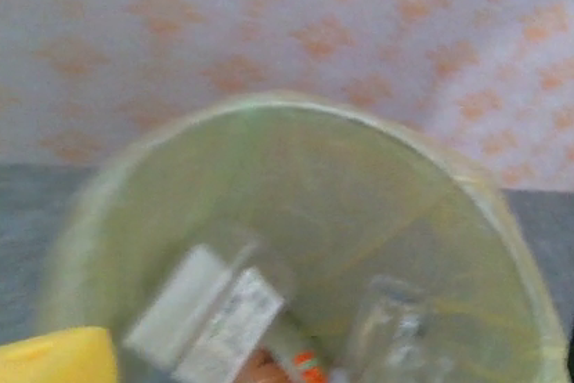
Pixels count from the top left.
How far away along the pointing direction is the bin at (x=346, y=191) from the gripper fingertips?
About 0.267 meters along the axis.

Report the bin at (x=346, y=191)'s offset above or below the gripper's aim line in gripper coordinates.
You'd move 0.133 meters down.

